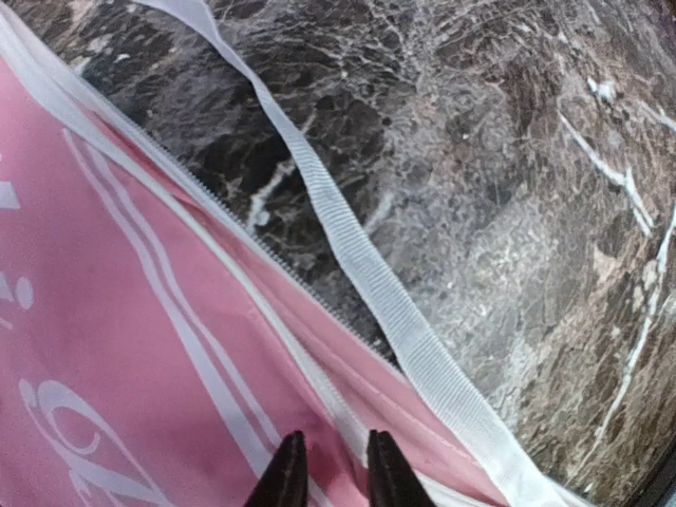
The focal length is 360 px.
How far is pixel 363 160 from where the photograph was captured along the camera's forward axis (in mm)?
111

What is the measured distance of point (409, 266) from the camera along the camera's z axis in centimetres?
11.2

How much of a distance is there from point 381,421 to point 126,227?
10.2 centimetres

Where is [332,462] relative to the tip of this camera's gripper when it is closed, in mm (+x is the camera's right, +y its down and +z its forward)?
(-1, 10, 8)

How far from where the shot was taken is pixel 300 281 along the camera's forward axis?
0.11 metres

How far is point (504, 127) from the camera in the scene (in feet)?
0.38

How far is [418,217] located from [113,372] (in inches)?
4.44

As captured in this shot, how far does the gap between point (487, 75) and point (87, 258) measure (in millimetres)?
155

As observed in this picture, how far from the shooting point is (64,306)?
10.1 centimetres

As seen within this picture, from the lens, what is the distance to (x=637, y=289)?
0.12 meters

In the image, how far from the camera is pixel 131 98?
10.7 centimetres

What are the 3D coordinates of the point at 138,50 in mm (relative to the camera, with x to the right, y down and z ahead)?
(-71, -76, 107)

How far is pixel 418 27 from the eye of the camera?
11.3cm

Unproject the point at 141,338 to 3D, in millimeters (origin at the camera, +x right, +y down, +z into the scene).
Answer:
(-60, 27, 103)

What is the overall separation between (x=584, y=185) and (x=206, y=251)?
140mm

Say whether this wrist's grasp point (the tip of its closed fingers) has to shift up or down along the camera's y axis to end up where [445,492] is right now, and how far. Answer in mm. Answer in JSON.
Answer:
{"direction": "down", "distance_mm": 29}

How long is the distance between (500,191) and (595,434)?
117 mm

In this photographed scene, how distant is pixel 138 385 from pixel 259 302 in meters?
0.05

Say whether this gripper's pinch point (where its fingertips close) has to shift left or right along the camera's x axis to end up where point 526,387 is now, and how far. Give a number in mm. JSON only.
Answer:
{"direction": "right", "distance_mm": 70}

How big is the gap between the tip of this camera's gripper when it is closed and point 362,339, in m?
0.03

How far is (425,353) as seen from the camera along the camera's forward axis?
112 mm

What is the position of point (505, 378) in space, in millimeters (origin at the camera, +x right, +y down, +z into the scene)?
(63, 44, 113)
